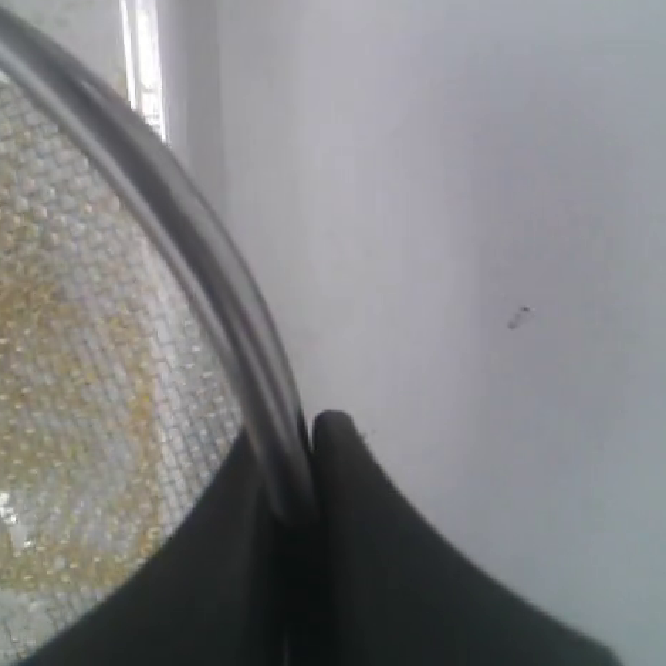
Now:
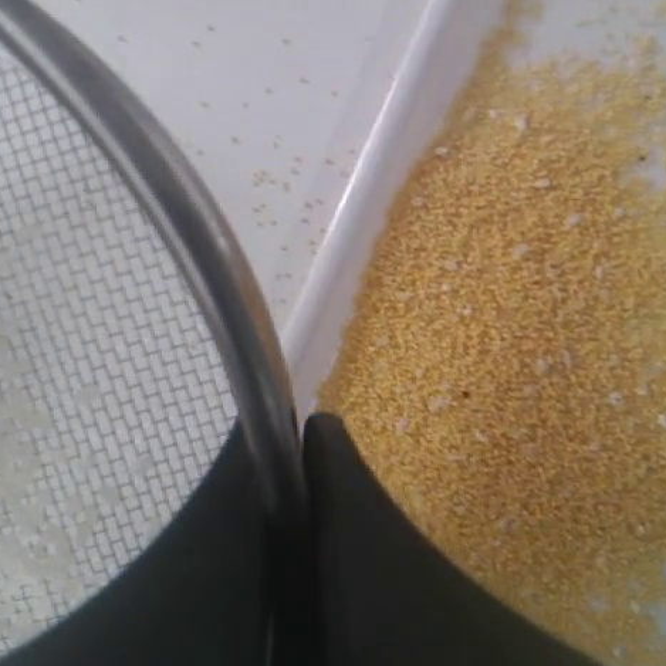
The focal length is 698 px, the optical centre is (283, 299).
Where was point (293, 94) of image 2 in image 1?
out of view
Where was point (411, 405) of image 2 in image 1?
out of view
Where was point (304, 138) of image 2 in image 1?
out of view
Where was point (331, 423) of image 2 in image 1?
on the gripper
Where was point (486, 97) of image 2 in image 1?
out of view
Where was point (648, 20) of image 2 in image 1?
out of view
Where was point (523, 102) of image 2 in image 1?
out of view
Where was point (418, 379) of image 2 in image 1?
out of view
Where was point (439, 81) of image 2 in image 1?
out of view
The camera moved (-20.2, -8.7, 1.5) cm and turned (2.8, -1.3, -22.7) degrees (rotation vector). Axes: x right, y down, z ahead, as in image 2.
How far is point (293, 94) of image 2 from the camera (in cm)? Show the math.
Match in image 1: out of view, so can't triangulate
Estimated depth ≈ 22.3 cm
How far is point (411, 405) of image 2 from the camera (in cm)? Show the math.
Match in image 1: out of view, so can't triangulate
Estimated depth ≈ 21.7 cm
